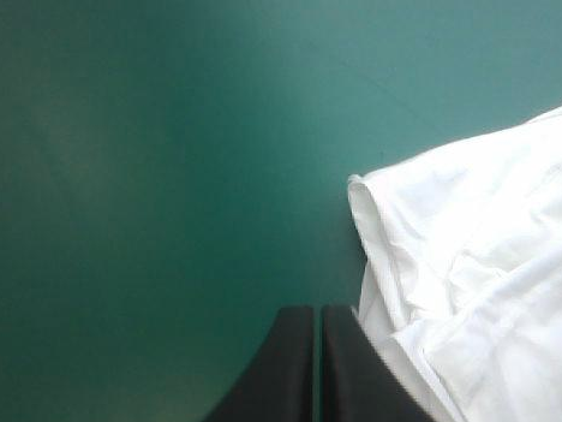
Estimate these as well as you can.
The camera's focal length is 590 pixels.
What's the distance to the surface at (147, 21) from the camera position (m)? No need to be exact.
0.43 m
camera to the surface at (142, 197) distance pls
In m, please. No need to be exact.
0.40 m
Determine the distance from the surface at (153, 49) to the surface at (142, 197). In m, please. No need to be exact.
0.11 m
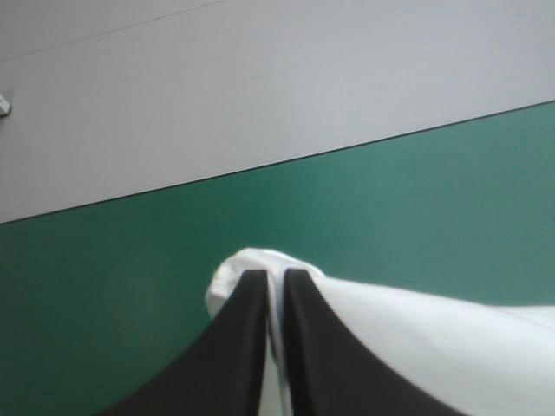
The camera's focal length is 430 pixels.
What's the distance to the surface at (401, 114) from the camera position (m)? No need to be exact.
0.34 m
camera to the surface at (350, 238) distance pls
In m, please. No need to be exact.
0.28 m
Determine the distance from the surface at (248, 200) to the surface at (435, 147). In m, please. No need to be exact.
0.14 m
